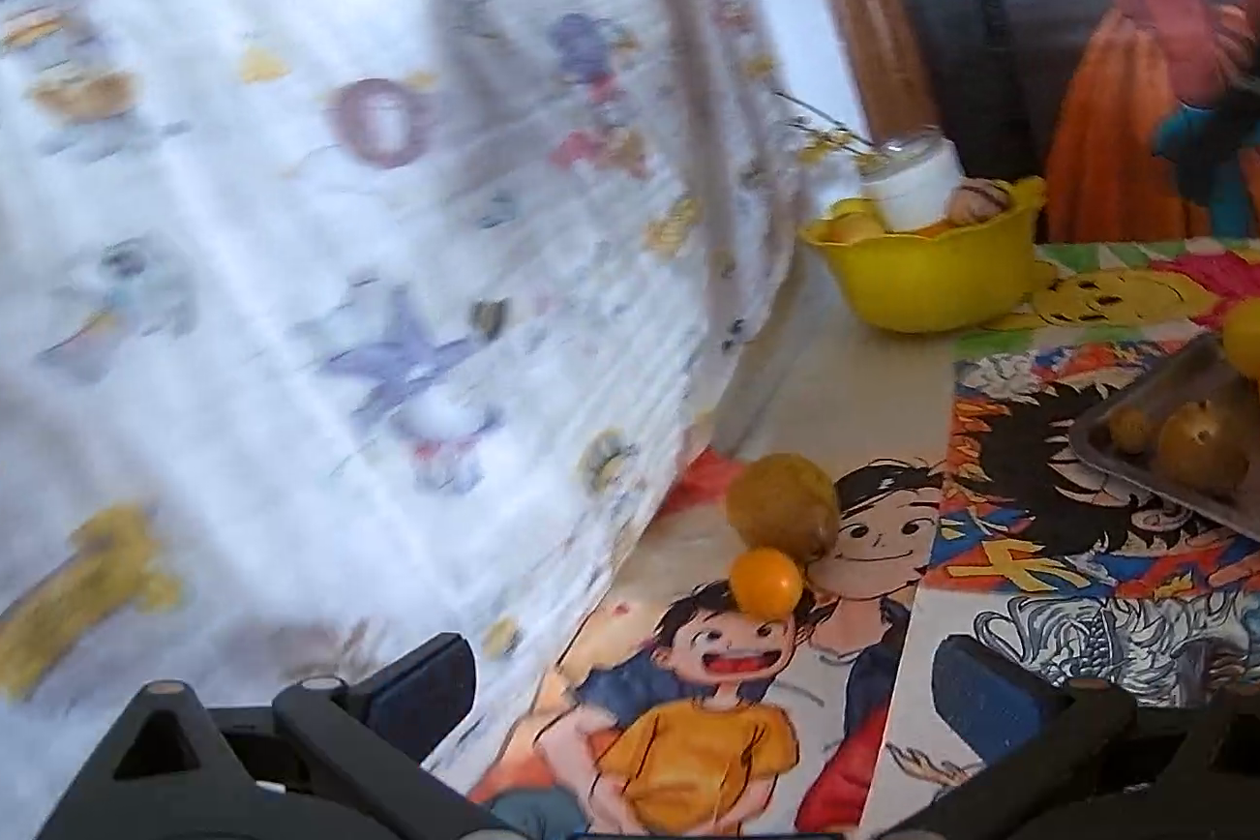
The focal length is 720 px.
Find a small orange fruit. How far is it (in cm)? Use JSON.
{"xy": [768, 581], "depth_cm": 32.0}
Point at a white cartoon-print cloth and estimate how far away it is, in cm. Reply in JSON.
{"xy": [309, 230], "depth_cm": 17.1}
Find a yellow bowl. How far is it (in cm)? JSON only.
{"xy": [929, 268], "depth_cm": 50.2}
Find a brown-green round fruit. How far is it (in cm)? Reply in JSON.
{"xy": [783, 505], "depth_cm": 33.5}
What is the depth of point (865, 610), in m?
0.316
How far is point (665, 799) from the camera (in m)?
0.248
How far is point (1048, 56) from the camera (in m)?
0.711
